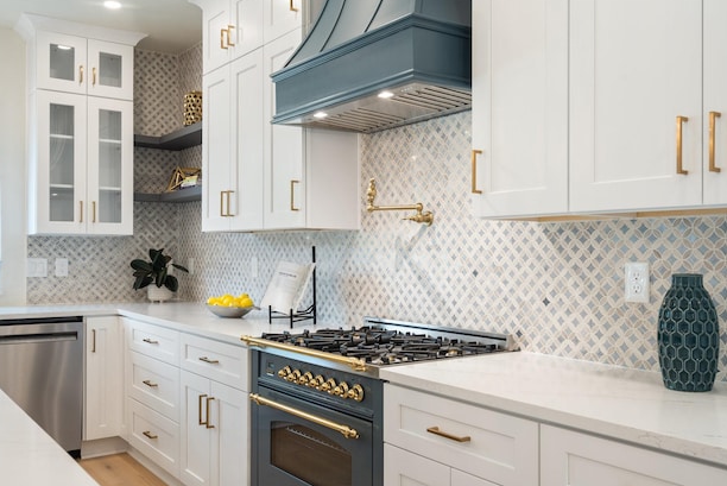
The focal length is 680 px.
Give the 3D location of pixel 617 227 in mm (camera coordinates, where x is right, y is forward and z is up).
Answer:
(796, 2119, 48)

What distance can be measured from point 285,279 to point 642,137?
2022mm

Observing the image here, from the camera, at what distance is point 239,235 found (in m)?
4.27

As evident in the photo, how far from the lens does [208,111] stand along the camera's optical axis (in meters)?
3.83

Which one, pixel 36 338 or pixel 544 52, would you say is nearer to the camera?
pixel 544 52

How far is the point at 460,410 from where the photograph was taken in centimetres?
179

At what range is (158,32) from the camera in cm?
461

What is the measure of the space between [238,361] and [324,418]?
672mm

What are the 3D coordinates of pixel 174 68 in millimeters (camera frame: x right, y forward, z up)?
(-1431, 5141, 1319)

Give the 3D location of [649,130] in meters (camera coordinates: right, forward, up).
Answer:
(0.71, 1.67, 0.28)

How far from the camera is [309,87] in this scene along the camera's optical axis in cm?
268

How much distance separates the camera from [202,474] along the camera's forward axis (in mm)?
3172

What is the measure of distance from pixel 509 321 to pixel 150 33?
339 centimetres

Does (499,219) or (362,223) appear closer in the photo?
(499,219)

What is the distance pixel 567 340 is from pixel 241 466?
57.5 inches

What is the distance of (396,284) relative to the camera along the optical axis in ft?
9.83

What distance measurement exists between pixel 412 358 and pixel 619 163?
883mm

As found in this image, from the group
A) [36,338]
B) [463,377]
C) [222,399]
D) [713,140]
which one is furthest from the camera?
[36,338]

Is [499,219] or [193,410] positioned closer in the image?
[499,219]

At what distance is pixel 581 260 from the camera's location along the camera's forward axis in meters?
2.22

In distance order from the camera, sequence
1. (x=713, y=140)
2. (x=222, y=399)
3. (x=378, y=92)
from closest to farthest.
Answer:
(x=713, y=140)
(x=378, y=92)
(x=222, y=399)

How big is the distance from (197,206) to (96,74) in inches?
42.7

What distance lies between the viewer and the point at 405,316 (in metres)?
2.94
